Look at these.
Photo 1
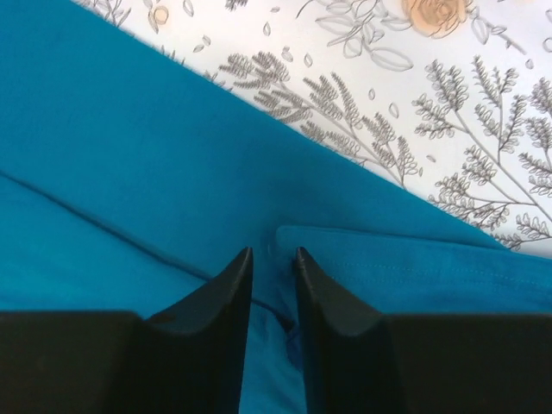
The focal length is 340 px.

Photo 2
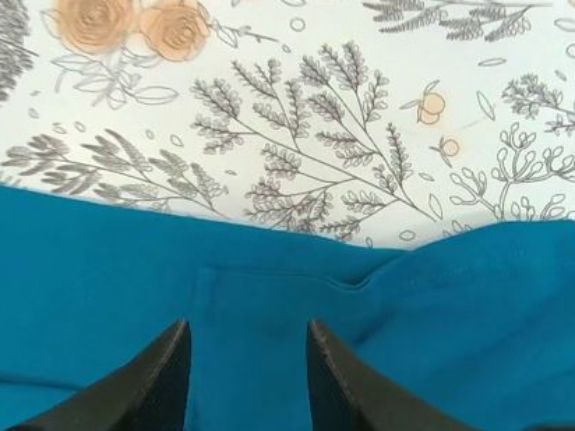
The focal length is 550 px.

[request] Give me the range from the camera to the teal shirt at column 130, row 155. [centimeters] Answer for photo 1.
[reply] 16.9 cm
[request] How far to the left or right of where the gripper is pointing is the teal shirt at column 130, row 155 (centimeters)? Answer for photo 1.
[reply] Left 7.2 cm
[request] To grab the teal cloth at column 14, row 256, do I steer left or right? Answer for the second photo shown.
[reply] Left
